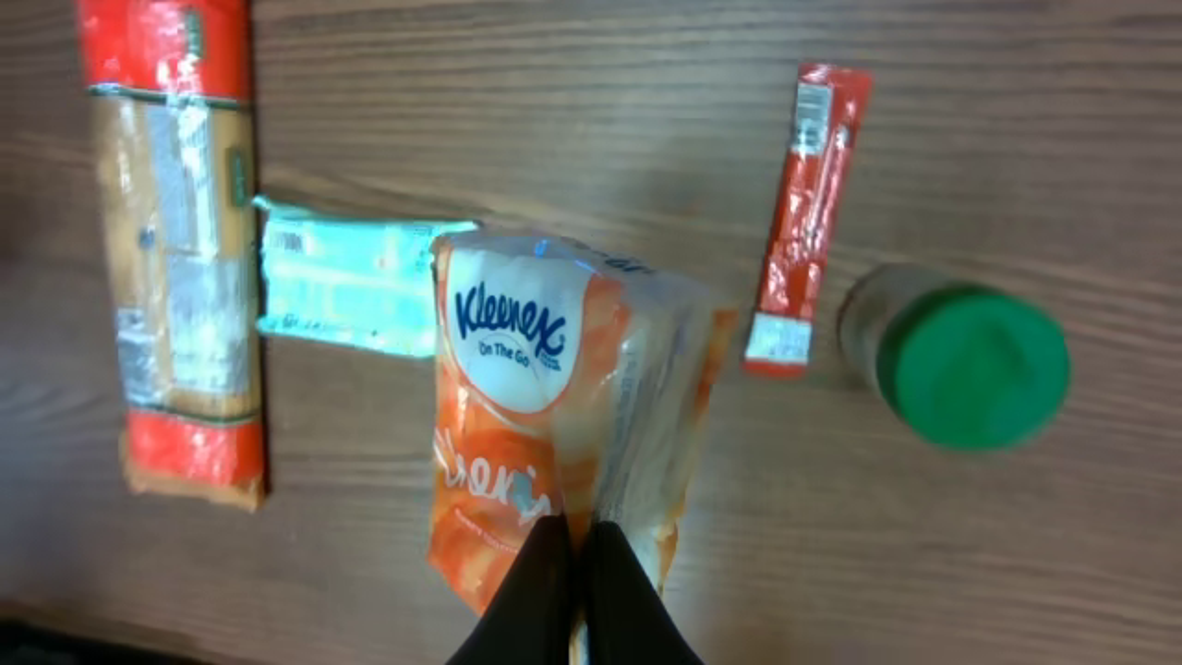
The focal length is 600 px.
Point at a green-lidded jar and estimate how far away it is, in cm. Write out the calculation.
Location: (953, 348)
Opposite edges: (839, 316), (1060, 404)
Size in the image = √((1060 - 839)² + (404 - 316)²) = 238 px
Physical size ≈ 9.9 cm
Distance from the camera = focal length × physical size / size in the image = 600 × 9.9 / 238 = 25.0 cm
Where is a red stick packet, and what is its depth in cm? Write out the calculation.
Location: (832, 89)
Opposite edges: (777, 375), (837, 68)
Size in the image = √((837 - 777)² + (375 - 68)²) = 313 px
Physical size ≈ 15.4 cm
Distance from the camera = focal length × physical size / size in the image = 600 × 15.4 / 313 = 29.5 cm
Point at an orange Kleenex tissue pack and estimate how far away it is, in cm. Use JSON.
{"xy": [584, 335], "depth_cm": 8.8}
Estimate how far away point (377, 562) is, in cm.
39.9
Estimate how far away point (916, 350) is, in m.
0.235
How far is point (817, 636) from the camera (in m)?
0.364
